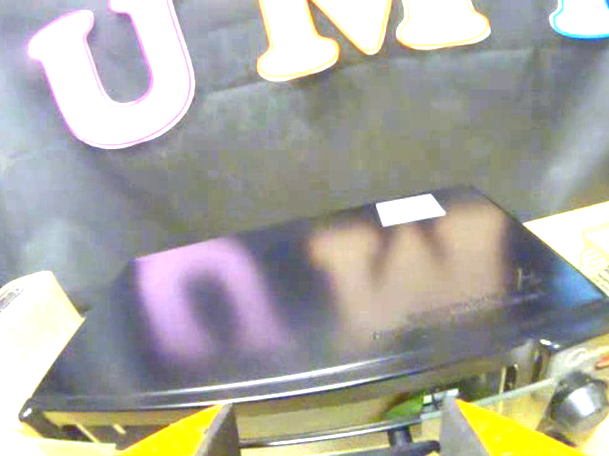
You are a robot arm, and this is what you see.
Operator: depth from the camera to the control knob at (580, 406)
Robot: 15.3 cm
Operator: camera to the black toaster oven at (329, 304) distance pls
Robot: 21.6 cm
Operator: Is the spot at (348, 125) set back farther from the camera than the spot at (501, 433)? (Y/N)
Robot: Y
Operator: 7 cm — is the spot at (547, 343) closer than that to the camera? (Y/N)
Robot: N
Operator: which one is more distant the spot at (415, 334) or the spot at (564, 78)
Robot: The spot at (564, 78)
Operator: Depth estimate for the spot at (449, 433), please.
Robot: 11.8 cm
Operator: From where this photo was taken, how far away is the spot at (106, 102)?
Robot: 59.9 cm
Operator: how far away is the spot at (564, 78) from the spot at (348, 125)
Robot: 38.7 cm
